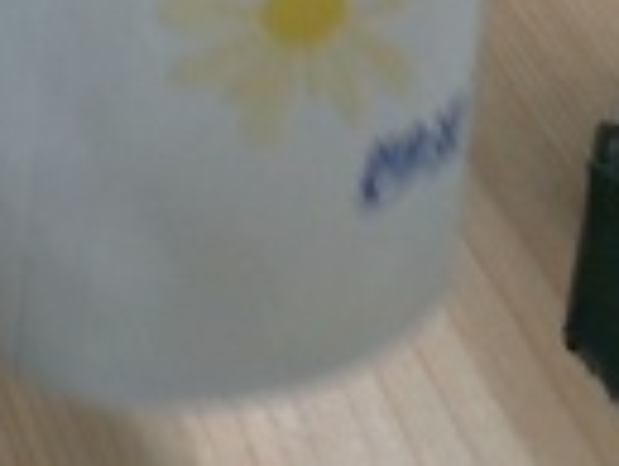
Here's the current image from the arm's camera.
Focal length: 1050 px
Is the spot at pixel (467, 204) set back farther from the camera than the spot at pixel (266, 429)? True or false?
true
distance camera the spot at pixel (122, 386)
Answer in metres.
0.114 m
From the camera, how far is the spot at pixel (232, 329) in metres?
0.112 m
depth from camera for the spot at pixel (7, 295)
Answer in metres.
0.111 m
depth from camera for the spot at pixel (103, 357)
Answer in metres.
0.112 m
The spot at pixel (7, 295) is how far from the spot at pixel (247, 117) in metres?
0.034 m
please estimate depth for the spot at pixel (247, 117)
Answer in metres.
0.101 m
